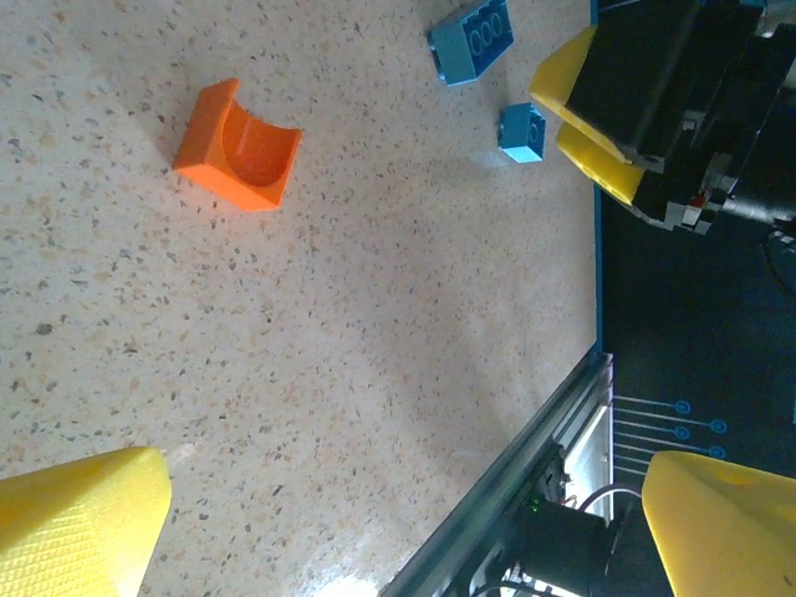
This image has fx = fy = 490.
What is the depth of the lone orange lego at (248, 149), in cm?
15.9
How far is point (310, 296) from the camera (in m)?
0.212
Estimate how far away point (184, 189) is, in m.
0.163
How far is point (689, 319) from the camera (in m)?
0.581
